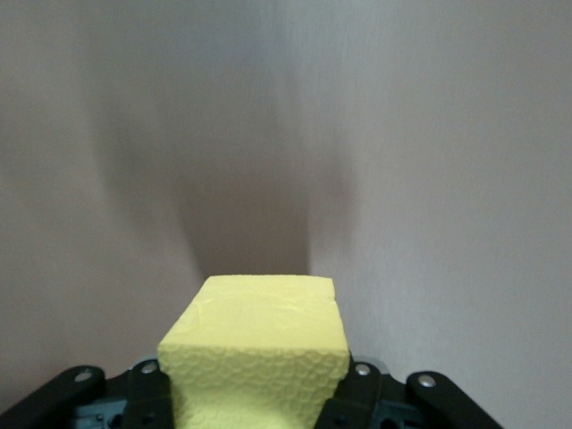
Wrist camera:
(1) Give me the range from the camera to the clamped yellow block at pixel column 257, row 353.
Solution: It's about 10.7 centimeters away.
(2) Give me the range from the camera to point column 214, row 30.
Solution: It's about 18.6 centimeters away.
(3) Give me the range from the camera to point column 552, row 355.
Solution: It's about 20.7 centimeters away.
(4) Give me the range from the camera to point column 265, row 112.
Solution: It's about 19.2 centimeters away.
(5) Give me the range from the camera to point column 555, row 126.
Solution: It's about 18.5 centimeters away.
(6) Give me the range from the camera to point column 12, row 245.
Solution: It's about 21.6 centimeters away.
